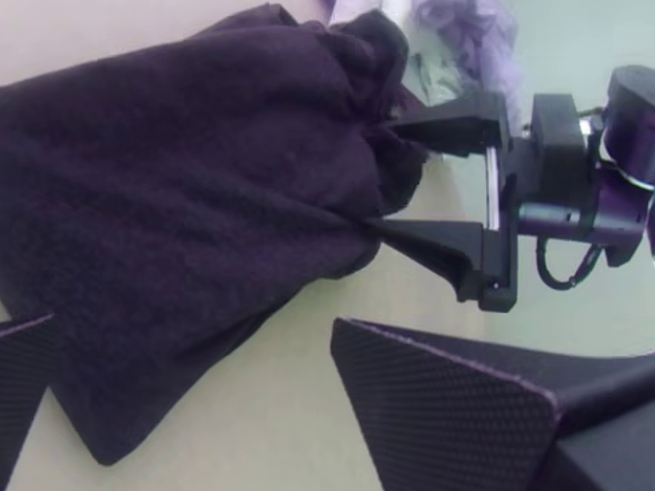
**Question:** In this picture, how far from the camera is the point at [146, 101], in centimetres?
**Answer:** Estimated at 17.6cm.

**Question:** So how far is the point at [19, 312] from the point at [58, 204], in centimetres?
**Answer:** About 4.5cm, straight-line.

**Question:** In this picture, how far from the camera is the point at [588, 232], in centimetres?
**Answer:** It's about 27.4cm away.

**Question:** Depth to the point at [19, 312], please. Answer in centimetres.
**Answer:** Its depth is about 14.2cm.

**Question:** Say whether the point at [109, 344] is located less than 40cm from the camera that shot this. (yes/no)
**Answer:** Yes

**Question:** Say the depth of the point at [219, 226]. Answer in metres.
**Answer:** The point at [219, 226] sits about 0.216m away.

